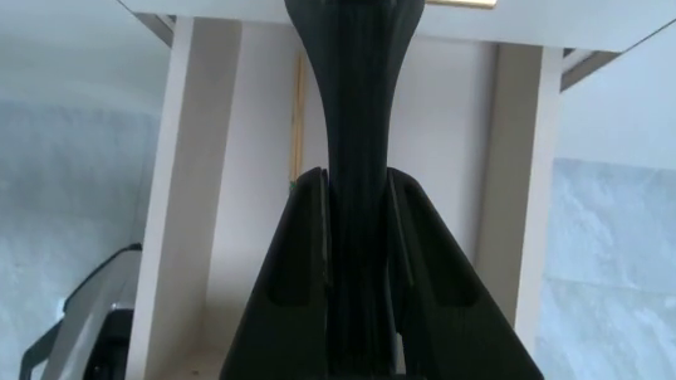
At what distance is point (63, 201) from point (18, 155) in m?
0.161

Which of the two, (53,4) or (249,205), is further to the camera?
(249,205)

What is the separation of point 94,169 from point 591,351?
114.2cm

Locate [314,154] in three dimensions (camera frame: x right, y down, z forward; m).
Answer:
(-0.030, -0.045, 0.521)

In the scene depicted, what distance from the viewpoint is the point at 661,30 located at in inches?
9.73

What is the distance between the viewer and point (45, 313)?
950 mm

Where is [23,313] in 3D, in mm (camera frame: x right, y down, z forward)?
(-758, 299, 953)

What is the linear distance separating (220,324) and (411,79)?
0.381 metres

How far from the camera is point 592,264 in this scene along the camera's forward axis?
33.35 inches

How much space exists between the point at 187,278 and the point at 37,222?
738 millimetres

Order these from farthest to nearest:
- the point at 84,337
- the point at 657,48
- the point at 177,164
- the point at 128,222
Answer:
the point at 128,222
the point at 84,337
the point at 177,164
the point at 657,48

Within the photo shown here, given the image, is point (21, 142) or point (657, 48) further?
point (21, 142)

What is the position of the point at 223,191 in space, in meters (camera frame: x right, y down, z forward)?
(-0.145, 0.002, 0.510)

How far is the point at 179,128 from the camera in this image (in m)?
0.388

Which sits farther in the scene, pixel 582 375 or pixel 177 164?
pixel 582 375

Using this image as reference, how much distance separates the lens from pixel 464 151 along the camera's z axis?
1.663 ft

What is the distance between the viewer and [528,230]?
363mm

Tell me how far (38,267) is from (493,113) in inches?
40.99

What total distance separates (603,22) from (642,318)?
823mm

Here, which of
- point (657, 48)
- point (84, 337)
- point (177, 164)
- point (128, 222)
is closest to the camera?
point (657, 48)

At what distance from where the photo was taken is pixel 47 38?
0.369 meters

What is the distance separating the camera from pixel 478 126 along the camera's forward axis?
50.3 centimetres

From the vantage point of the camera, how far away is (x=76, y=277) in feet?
3.080
